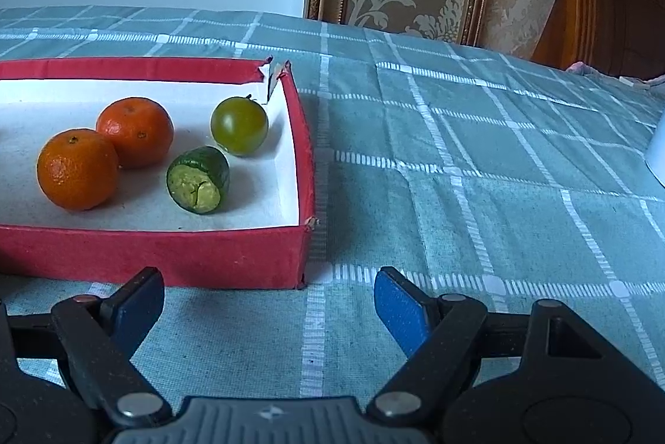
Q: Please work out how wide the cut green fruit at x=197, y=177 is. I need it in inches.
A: about 1.2 inches
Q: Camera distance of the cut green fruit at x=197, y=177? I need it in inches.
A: about 8.2 inches
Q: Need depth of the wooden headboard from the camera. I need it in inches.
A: about 33.1 inches
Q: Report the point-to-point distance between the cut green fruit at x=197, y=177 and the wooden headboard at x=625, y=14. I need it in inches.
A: about 49.1 inches
